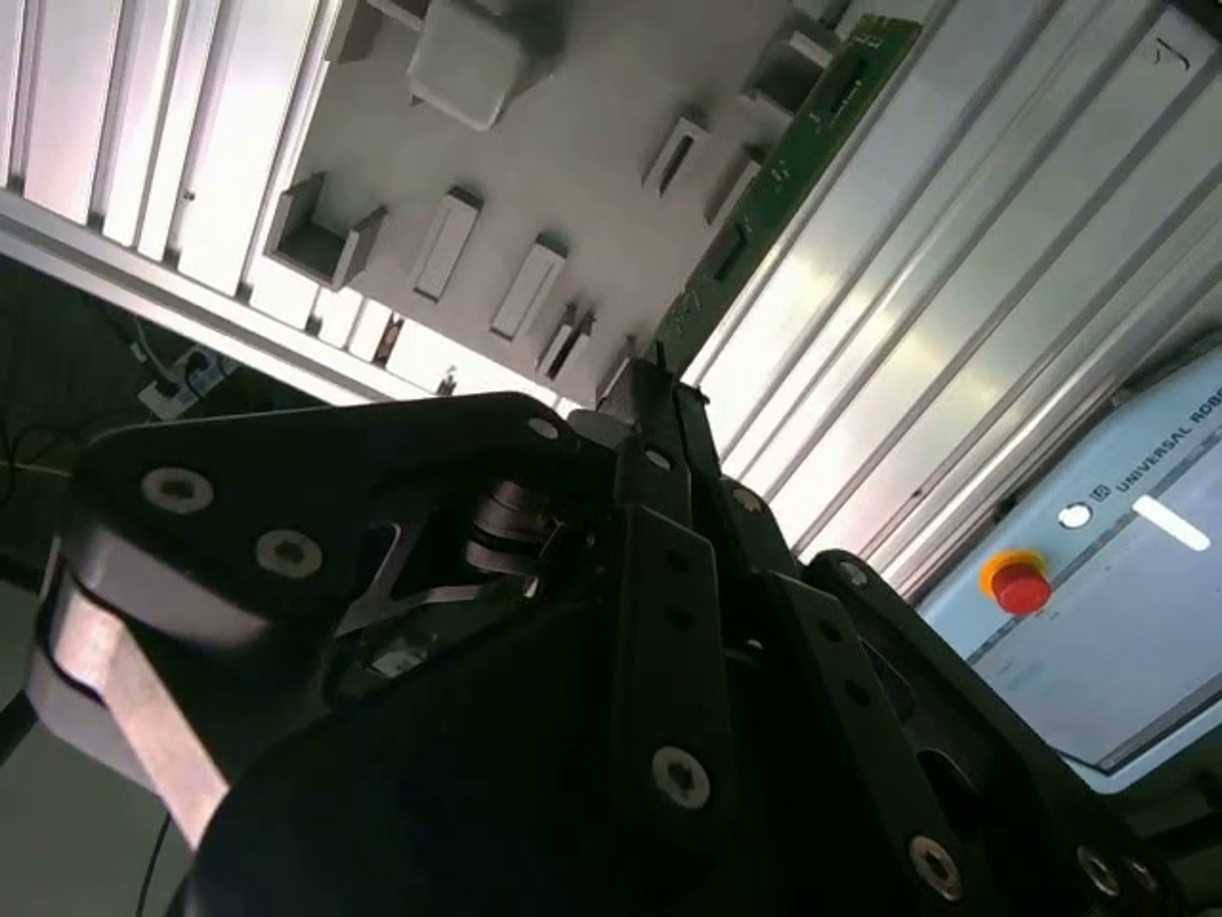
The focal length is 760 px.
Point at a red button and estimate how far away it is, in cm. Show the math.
Pixel: (1020, 587)
Edge pixels: (1010, 566), (1033, 612)
Apparent span = sqrt((1033 - 1010)^2 + (612 - 566)^2) = 51 px
Real span ≈ 2.9 cm
Depth = focal length * real span / apparent span = 760 * 2.9 / 51 = 43.2 cm
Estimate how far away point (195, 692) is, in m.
0.069
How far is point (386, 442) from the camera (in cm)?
9.7
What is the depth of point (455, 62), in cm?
21.4
